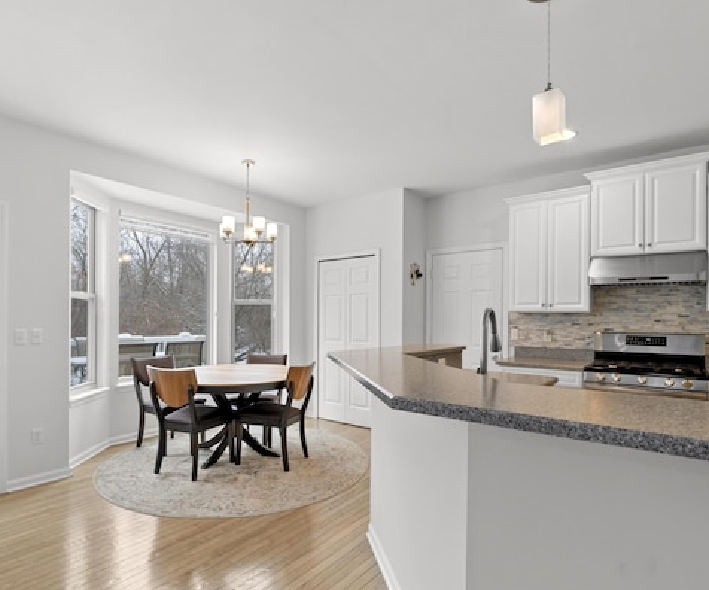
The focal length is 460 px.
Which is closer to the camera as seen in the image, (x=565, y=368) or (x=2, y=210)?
(x=2, y=210)

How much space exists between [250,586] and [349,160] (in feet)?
11.1

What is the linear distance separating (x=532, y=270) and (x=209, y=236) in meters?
3.55

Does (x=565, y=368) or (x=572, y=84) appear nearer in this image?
(x=572, y=84)

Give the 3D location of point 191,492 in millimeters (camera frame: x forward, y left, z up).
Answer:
(3040, 1126, -1361)

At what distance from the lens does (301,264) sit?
5852mm

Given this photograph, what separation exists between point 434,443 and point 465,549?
0.35m

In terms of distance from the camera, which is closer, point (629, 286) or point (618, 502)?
point (618, 502)

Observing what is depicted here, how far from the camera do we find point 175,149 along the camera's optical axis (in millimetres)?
3926

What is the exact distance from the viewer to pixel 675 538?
0.94 metres

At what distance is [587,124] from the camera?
347 cm

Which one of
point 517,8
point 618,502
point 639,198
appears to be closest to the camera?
point 618,502

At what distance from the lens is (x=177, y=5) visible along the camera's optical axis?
2.14m

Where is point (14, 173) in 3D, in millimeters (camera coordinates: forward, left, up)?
(3288, 2458, 867)

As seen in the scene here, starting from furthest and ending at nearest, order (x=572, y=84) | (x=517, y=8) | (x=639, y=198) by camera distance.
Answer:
1. (x=639, y=198)
2. (x=572, y=84)
3. (x=517, y=8)

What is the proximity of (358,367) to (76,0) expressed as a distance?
2051 millimetres

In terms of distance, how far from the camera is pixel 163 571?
210cm

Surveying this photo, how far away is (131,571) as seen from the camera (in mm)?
2094

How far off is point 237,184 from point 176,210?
74 cm

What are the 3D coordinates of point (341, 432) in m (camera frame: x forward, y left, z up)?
(4.87, 0.14, -1.49)

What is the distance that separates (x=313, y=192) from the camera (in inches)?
207

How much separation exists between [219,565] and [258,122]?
285cm

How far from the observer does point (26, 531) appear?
2.49 meters
